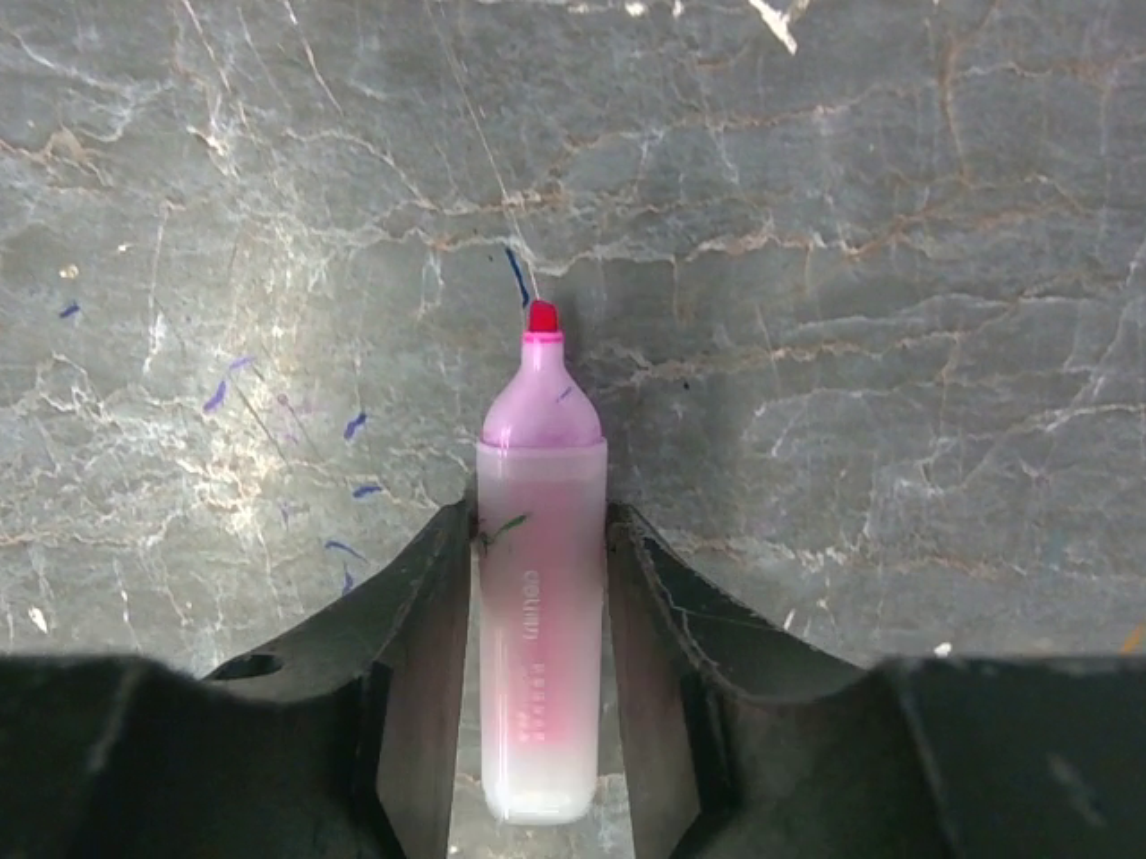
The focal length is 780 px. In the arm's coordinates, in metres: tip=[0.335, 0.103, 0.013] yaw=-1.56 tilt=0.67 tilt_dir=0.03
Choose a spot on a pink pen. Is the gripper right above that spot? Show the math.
Pink pen: pixel (541, 593)
Where the gripper would land: (539, 519)
Offset right in the picture ≈ 0.001 m
Offset up in the picture ≈ -0.010 m
Picture right, in the arm's axes = (cos(yaw), sin(yaw)) = (cos(-1.56), sin(-1.56)) = (0.011, -1.000)
Picture up, in the arm's axes = (-sin(yaw), cos(yaw)) = (1.000, 0.011)
Move = offset right * picture right + offset up * picture up = 0.001 * (0.011, -1.000) + (-0.010) * (1.000, 0.011) = (-0.010, -0.001) m
Goal = tip + move = (0.335, 0.103) + (-0.010, -0.001) = (0.325, 0.102) m
Length of the move = sqrt((-0.010)^2 + (-0.001)^2) = 0.010 m
Lined up (within 0.02 m)? 0.010 < 0.02, so yes
